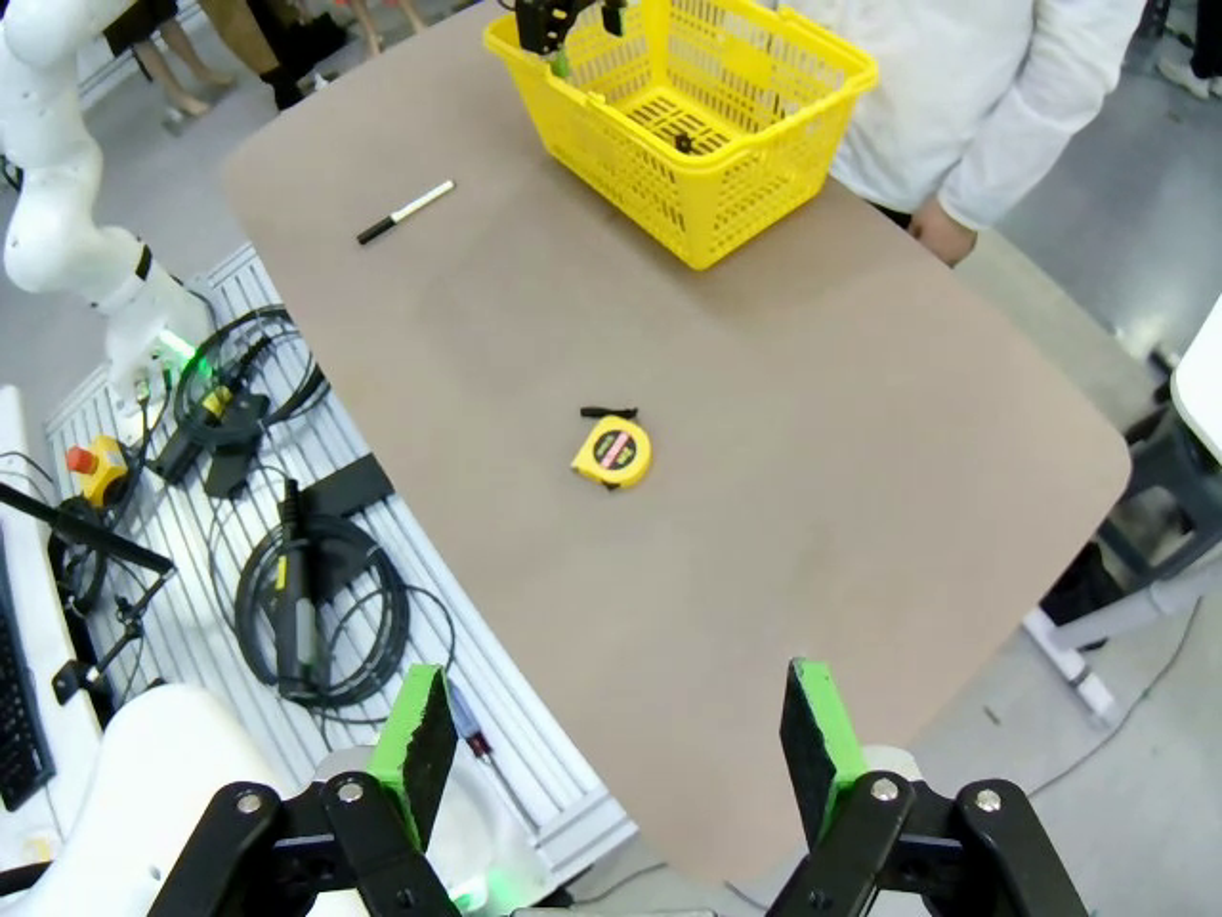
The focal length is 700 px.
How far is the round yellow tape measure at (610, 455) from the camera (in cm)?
63.6
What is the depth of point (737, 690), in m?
0.537
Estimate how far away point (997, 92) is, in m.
0.600
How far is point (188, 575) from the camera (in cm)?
89.7
